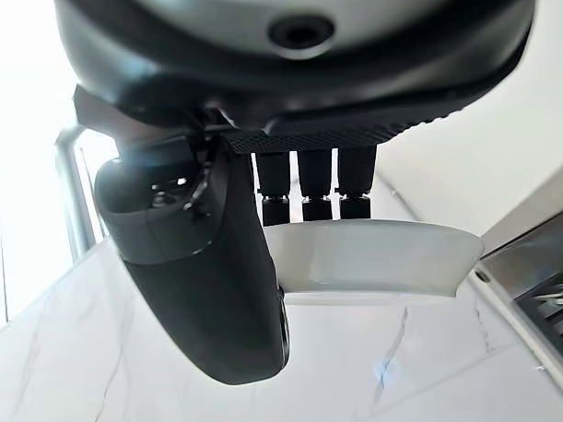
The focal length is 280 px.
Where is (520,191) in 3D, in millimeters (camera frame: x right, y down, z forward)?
(224, -18, 264)

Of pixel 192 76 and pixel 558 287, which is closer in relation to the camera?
pixel 192 76

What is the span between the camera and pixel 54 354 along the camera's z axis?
0.729m

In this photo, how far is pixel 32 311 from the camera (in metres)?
0.795

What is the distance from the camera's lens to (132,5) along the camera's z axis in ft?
0.131

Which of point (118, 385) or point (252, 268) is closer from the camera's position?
point (252, 268)

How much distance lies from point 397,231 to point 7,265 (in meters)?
1.415

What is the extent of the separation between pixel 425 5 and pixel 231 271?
5.8cm

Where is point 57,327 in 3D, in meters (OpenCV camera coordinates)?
(-0.628, 0.327, 0.760)

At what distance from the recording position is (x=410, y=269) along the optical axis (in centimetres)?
12.9

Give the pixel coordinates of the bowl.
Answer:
(370,256)

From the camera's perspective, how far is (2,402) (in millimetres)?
673

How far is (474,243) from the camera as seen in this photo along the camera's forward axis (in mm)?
141

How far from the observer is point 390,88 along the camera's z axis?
0.165ft

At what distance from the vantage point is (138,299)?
74.2cm

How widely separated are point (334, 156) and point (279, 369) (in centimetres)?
10.6

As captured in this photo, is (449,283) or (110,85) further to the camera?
(449,283)
